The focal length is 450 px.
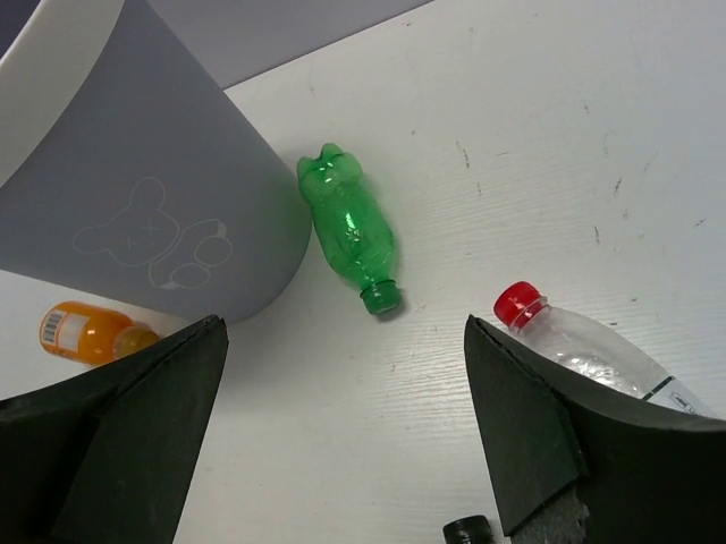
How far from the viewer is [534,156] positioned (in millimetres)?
377

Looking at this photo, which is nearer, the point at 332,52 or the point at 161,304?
the point at 161,304

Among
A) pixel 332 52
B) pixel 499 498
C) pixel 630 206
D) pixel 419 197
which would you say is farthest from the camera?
pixel 332 52

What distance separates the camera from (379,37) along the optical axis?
52.0 centimetres

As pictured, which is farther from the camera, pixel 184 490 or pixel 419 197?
pixel 419 197

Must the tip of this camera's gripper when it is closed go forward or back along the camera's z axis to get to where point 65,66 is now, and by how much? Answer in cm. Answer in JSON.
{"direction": "forward", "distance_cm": 6.7}

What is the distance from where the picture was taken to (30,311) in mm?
637

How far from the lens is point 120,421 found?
86mm

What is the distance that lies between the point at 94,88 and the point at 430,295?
0.269 metres

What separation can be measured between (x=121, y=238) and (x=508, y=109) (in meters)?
0.341

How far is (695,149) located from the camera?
32.2 centimetres

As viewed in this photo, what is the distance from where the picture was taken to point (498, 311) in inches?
11.94

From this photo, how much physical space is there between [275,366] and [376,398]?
10.9 centimetres

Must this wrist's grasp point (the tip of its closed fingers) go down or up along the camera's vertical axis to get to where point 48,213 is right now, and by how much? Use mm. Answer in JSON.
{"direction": "up", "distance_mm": 54}

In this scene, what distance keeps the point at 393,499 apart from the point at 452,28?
0.462m

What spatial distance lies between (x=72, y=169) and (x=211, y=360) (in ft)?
0.594

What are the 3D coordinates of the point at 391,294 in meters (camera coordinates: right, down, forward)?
(0.023, 0.013, 0.366)

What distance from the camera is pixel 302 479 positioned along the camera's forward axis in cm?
36.1

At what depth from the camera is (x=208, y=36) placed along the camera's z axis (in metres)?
0.545

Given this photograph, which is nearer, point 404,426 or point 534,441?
point 534,441

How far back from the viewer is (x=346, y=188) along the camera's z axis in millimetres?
397

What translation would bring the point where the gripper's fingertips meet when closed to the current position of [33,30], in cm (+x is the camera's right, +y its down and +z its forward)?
(-14.9, -13.3, 5.7)

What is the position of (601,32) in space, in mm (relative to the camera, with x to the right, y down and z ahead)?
(213, -221, 393)

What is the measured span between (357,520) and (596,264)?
0.851ft

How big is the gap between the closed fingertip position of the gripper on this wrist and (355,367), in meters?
0.237

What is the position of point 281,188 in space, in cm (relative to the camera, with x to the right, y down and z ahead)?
(-7.6, -8.4, 41.2)

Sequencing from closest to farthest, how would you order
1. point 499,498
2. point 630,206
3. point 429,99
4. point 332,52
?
1. point 499,498
2. point 630,206
3. point 429,99
4. point 332,52
